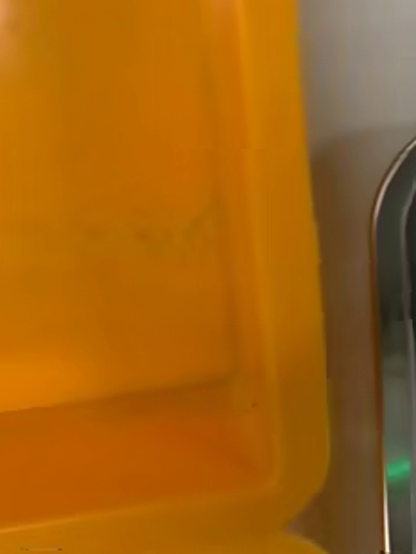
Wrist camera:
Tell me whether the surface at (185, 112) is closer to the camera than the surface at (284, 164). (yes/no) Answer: no
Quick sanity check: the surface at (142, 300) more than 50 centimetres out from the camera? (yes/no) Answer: no
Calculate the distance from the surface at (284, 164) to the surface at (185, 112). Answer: around 7.1 centimetres
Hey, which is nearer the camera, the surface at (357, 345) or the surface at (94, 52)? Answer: the surface at (94, 52)
